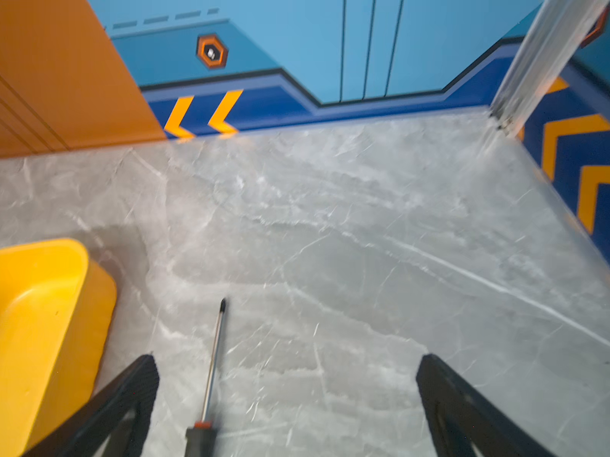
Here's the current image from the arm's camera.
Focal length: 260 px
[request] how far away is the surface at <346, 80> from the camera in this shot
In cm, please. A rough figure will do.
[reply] It's about 40cm away.
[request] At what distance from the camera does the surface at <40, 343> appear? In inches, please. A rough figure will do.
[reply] Roughly 11in.
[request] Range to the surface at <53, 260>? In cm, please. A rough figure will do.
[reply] Looks like 28cm.
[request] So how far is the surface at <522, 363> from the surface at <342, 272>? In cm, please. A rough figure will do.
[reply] Just about 17cm.
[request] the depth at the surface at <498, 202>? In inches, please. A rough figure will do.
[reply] Roughly 13in.
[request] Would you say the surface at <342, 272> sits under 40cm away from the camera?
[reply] Yep
